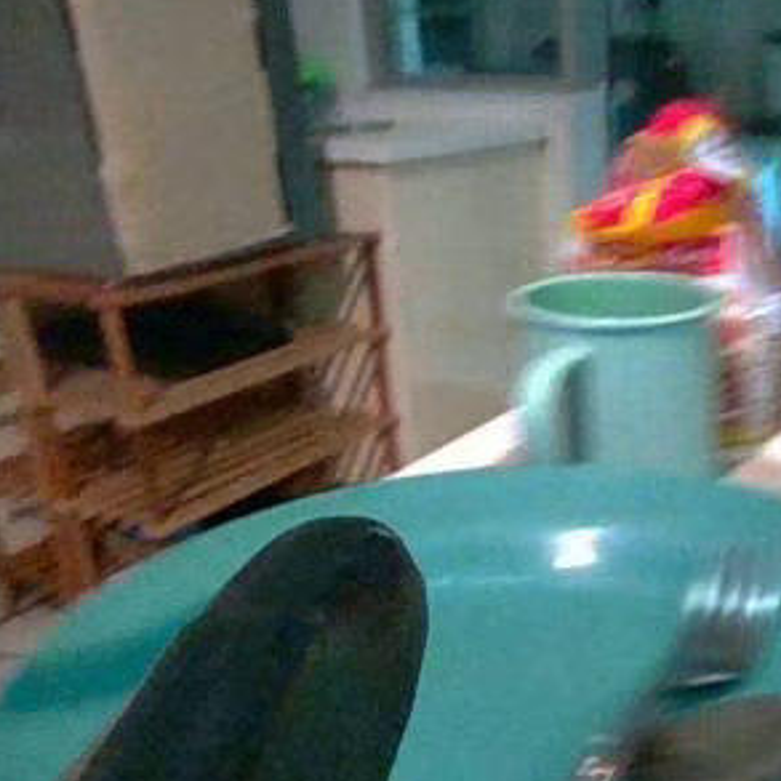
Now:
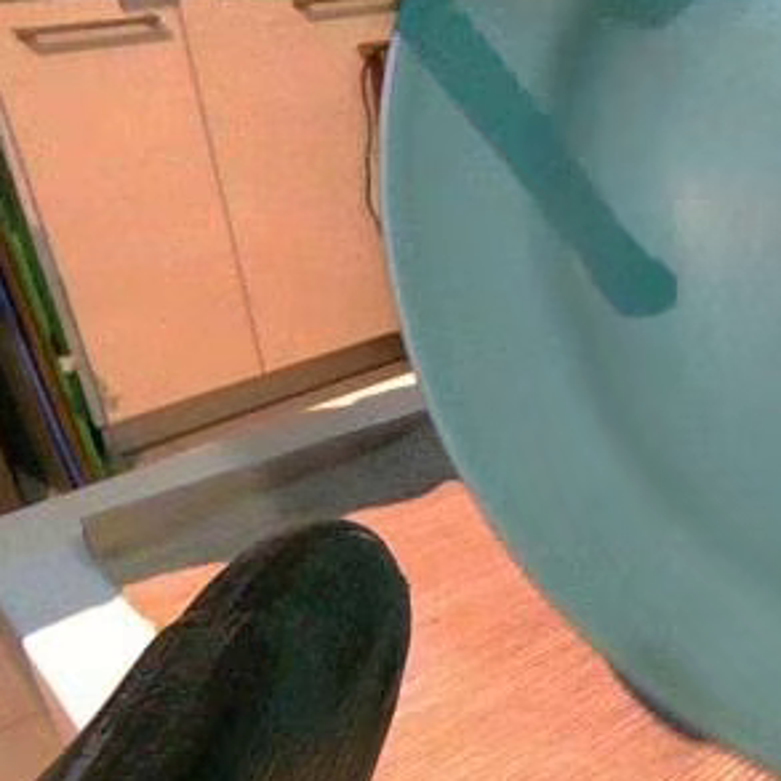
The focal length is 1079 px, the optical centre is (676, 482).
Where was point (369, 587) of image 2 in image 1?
on the gripper
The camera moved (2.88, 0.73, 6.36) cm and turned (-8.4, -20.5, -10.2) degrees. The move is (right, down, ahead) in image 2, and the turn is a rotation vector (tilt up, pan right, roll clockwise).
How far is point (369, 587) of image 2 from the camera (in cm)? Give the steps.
In image 1: it moves with the camera, so can't triangulate
Estimated depth: about 9.5 cm
